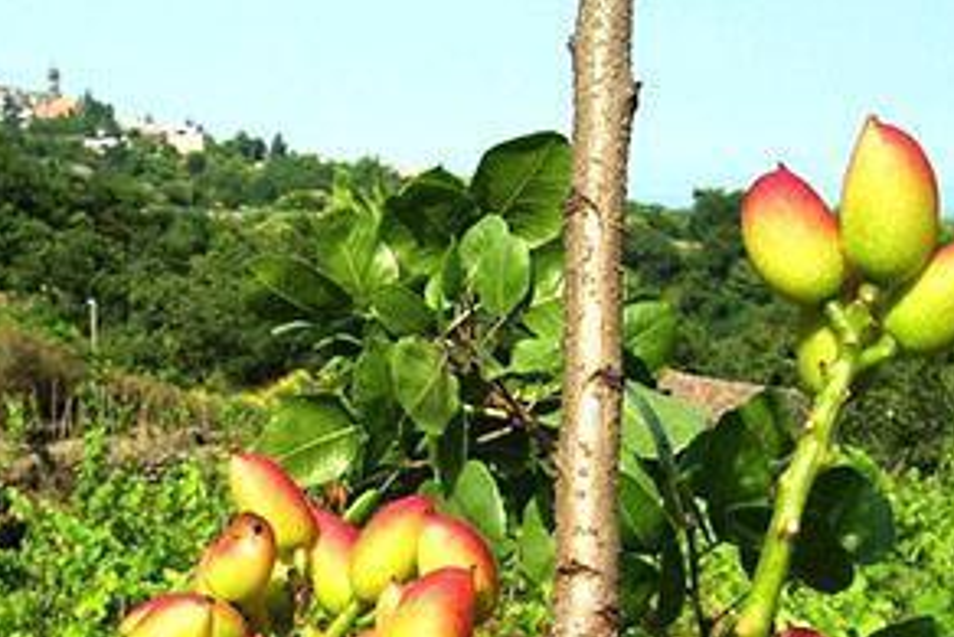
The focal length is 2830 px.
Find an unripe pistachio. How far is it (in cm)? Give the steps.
Location: (887, 204)
Opposite edges: (883, 122), (890, 282)
Size in pixels = √((890 − 883)² + (282 − 122)²) = 160 px
Physical size ≈ 2.3 cm
Depth = focal length × physical size / size in pixels = 2830 × 2.3 / 160 = 40.7 cm
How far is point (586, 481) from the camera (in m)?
0.41
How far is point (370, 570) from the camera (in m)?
0.47
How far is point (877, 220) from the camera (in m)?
0.41
